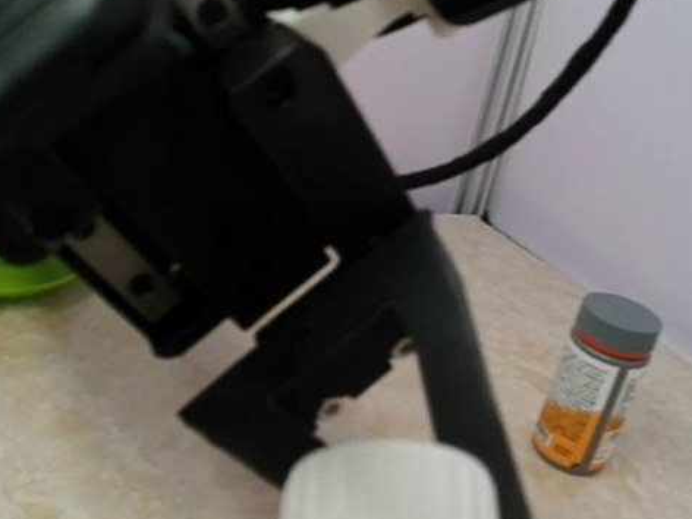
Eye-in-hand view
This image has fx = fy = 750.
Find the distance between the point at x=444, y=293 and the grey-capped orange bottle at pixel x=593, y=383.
0.33m
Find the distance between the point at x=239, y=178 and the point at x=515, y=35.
0.81m
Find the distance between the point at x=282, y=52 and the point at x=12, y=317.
0.42m
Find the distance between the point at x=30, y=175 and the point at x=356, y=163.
0.06m
